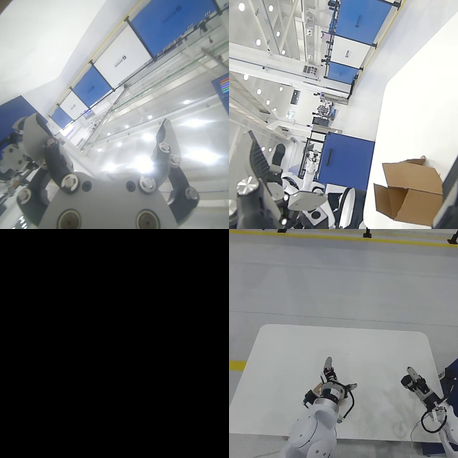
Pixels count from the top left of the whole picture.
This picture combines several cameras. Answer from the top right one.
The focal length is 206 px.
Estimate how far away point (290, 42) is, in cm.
654.7
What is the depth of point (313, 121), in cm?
636.4
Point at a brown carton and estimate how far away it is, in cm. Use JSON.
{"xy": [410, 189], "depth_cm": 35.7}
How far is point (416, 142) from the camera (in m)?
0.528
